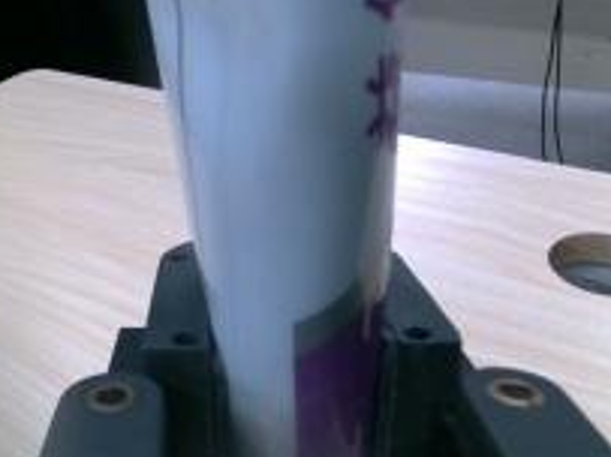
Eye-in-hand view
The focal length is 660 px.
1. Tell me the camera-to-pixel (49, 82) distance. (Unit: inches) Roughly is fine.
24 inches
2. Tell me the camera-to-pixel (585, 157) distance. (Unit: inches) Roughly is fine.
58 inches
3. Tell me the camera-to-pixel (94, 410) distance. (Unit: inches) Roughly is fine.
3 inches
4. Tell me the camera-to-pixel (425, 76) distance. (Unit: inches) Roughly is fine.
62 inches
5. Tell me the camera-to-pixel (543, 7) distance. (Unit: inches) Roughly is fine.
53 inches
